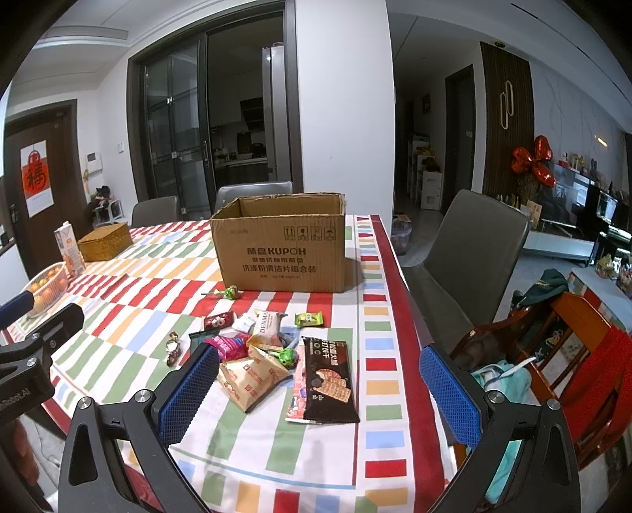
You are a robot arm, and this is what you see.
Input: What is the true 3D distance from the spot at (154, 400) to the spot at (315, 102)?
Output: around 62.7 inches
Input: What is the true 3D distance from the spot at (163, 210) to the spot at (133, 221)?
Output: around 9.6 inches
Input: What is the true 3D distance from the spot at (383, 463) to the spot at (148, 116)?
Output: around 97.9 inches
Input: For the spot at (148, 116) and the spot at (133, 221), which is farther from the camera?
Output: the spot at (148, 116)
